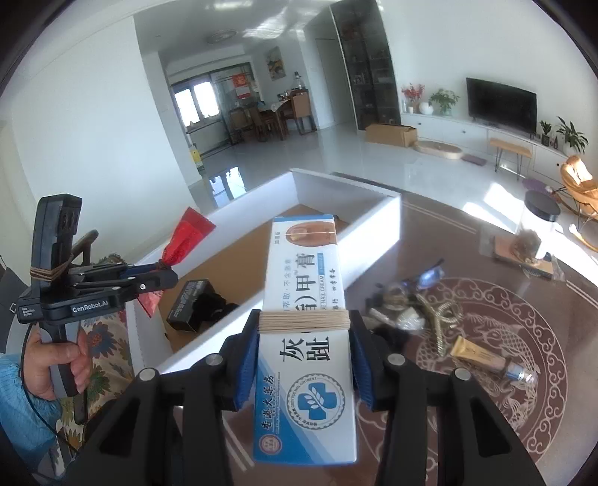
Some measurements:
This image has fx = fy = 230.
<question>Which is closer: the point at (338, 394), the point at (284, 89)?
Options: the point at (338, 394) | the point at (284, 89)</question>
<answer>the point at (338, 394)</answer>
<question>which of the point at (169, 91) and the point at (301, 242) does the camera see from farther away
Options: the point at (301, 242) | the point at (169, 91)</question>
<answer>the point at (169, 91)</answer>
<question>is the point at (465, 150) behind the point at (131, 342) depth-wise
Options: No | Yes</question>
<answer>Yes</answer>
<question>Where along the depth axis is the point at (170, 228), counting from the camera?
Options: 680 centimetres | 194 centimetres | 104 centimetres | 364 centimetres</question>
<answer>194 centimetres</answer>
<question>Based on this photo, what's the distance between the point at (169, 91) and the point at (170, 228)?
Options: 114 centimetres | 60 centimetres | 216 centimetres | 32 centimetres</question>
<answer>216 centimetres</answer>
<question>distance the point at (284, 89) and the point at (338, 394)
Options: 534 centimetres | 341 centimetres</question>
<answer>534 centimetres</answer>
